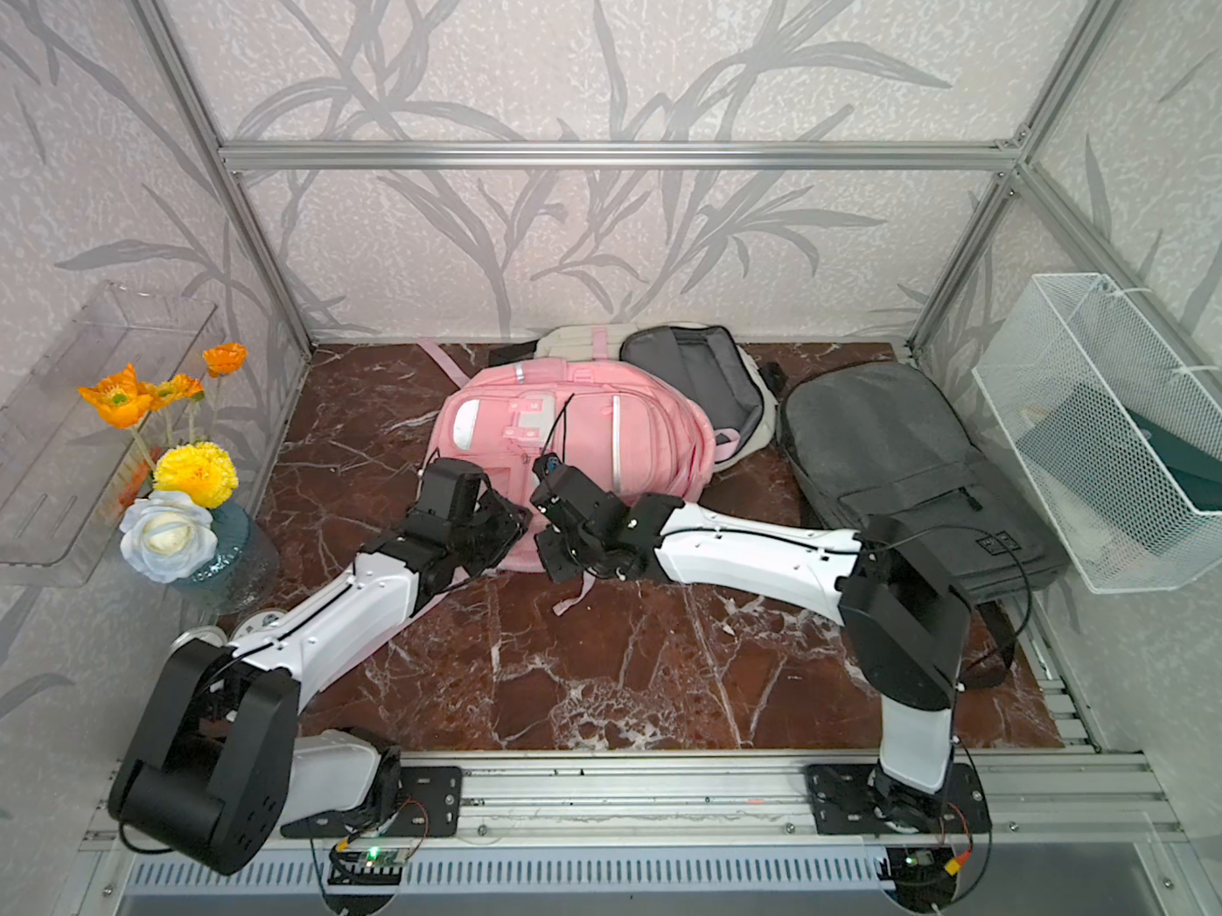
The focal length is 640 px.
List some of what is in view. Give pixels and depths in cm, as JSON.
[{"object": "white artificial rose", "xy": [185, 541], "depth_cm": 61.3}, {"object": "yellow artificial flower", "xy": [205, 471], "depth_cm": 68.1}, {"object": "teal glass vase", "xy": [230, 585], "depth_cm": 88.6}, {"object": "small orange artificial flower", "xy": [220, 360], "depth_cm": 75.0}, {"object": "aluminium mounting rail", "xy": [506, 802], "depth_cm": 76.5}]
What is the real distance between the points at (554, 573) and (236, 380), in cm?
65.8
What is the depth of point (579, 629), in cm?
88.9
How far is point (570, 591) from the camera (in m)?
0.92
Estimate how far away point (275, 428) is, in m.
1.17
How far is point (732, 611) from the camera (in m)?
0.90
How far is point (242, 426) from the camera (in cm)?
107.2
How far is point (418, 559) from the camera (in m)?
0.62
